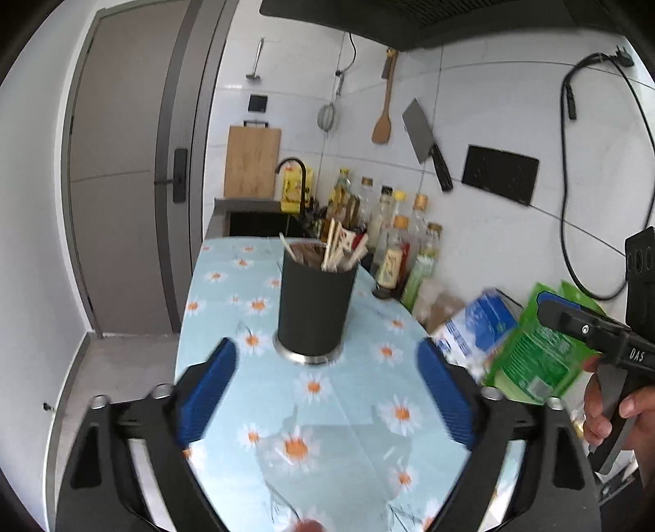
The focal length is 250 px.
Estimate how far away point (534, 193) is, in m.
0.308
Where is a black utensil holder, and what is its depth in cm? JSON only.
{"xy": [315, 298], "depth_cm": 32.8}
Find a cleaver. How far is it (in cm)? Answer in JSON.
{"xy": [417, 126], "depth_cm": 55.2}
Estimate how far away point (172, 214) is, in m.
1.110
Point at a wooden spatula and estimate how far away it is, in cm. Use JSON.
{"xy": [380, 135], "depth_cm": 71.5}
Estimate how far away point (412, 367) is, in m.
0.399
